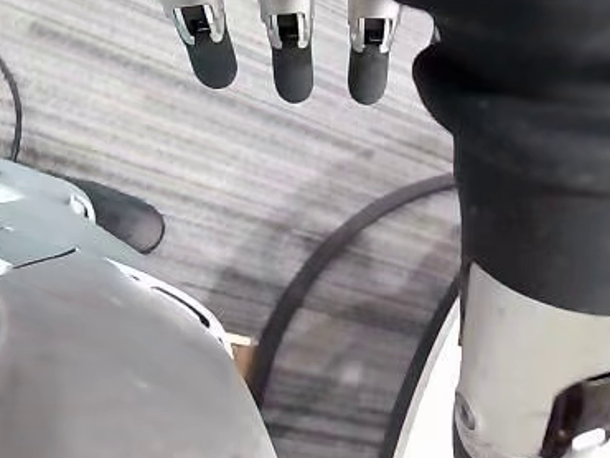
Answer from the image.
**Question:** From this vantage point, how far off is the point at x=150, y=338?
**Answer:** 144 mm

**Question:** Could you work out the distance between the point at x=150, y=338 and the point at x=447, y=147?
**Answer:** 595 mm

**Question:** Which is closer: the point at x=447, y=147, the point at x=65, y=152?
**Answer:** the point at x=65, y=152

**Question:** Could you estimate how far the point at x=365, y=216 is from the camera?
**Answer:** 633 mm

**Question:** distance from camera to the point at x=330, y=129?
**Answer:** 633 mm

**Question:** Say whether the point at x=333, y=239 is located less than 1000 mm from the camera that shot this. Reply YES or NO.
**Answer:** YES

